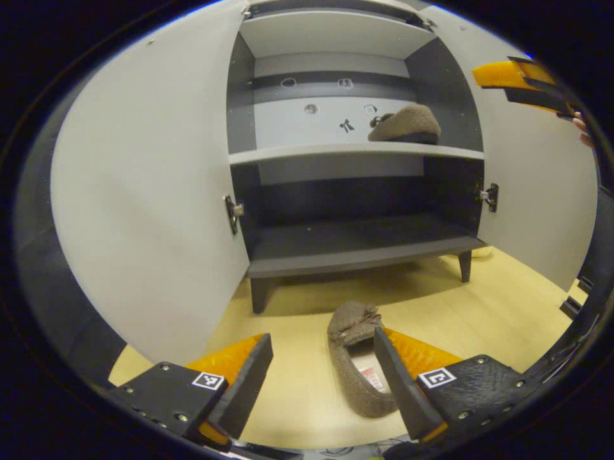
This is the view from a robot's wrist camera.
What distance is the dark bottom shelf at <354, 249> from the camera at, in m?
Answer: Estimated at 0.370 metres.
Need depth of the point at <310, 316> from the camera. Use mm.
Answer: I'd say 367 millimetres.
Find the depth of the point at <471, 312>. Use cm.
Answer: 28.7 centimetres.
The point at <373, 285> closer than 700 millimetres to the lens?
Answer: yes
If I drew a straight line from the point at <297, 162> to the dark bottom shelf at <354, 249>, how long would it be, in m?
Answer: The distance is about 0.318 metres.
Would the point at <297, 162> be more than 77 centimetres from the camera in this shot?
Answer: no
